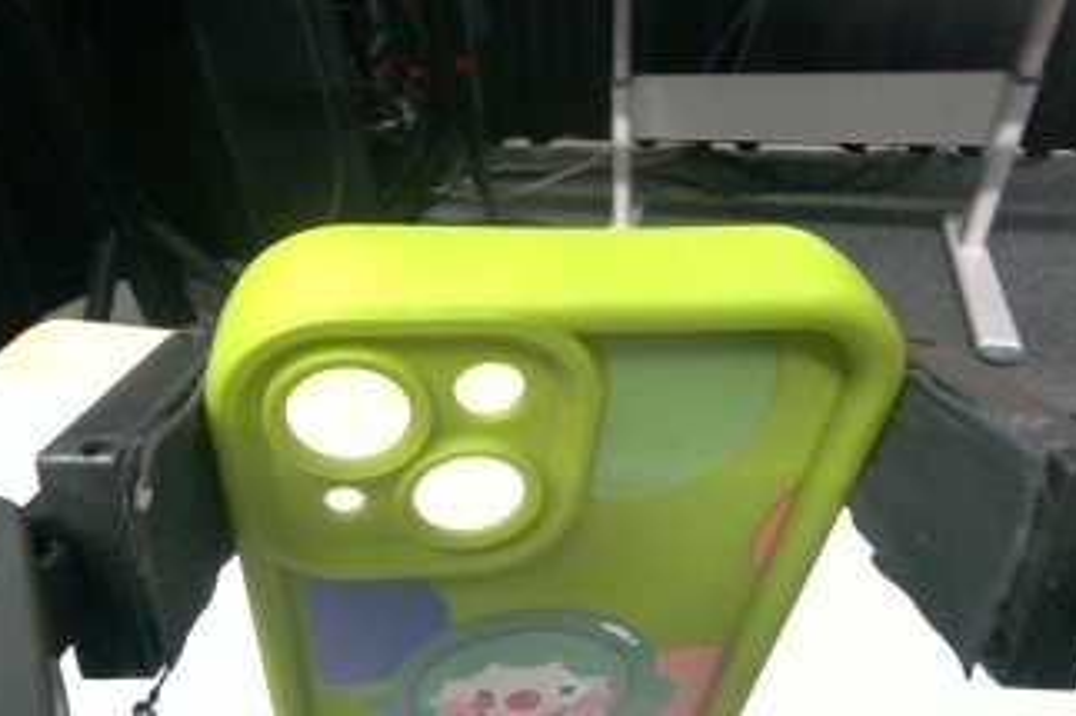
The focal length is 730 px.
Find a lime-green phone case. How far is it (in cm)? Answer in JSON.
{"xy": [547, 481], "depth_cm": 7.9}
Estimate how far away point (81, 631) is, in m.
0.069
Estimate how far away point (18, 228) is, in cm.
137.6
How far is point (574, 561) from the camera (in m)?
0.087
